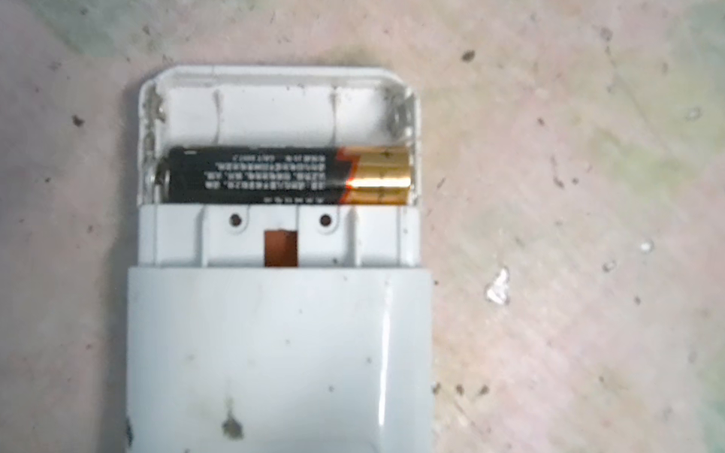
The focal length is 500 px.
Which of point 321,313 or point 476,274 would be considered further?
point 476,274

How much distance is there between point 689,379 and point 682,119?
5.0 cm

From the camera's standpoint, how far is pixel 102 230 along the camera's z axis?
9.5 cm

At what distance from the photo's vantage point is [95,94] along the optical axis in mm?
95

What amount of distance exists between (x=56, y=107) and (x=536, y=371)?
0.110 meters

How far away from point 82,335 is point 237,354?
0.037 meters

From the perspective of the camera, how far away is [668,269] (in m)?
0.117

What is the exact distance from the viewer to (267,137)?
9.5 cm

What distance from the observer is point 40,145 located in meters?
0.093

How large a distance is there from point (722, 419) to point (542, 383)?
37 millimetres

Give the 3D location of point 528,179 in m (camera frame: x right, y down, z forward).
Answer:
(0.033, -0.009, 0.112)

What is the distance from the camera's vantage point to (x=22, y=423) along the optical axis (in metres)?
0.091

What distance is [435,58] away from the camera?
0.356ft

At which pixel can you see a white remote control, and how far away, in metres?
(277,406), 0.083 metres

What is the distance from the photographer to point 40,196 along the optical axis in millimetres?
93

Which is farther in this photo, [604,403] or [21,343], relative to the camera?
[604,403]

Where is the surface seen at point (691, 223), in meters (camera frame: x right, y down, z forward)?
(0.066, -0.001, 0.118)
